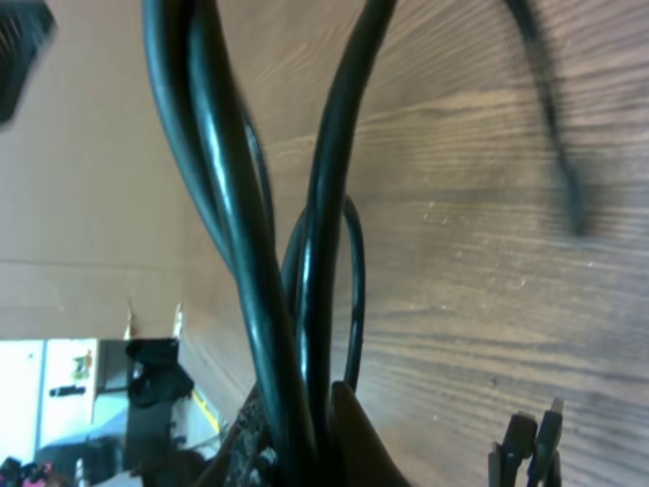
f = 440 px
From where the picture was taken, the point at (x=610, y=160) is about 9.4 in away.
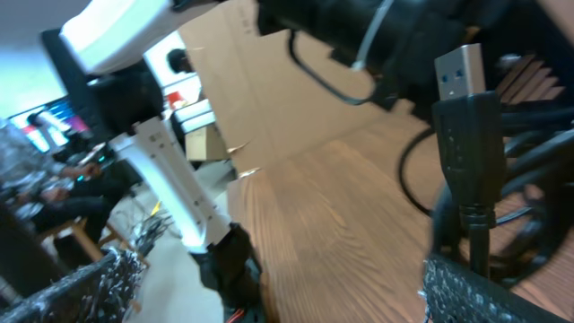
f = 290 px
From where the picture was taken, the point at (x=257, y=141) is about 39.6 in away.
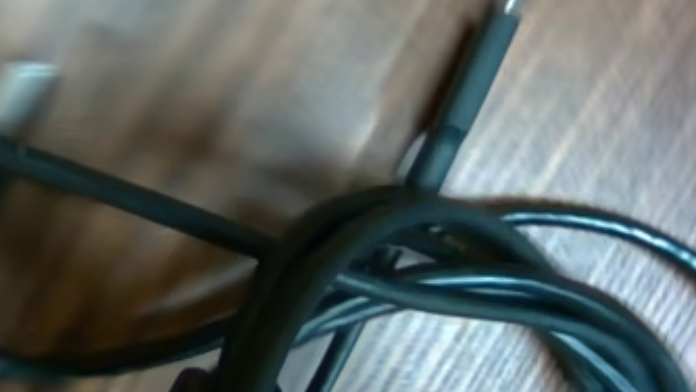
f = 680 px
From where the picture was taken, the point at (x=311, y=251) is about 4.3 in away.
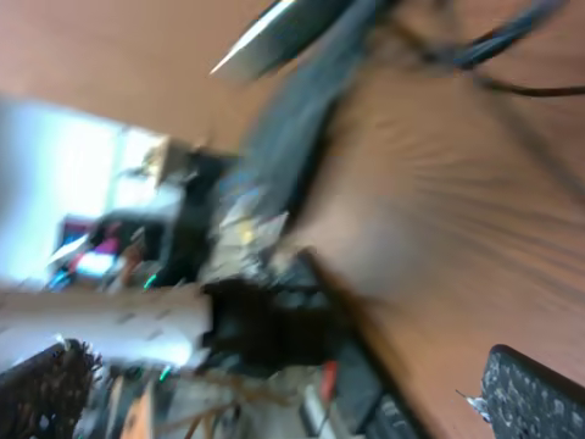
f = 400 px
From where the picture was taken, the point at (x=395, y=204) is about 15.9 in away.
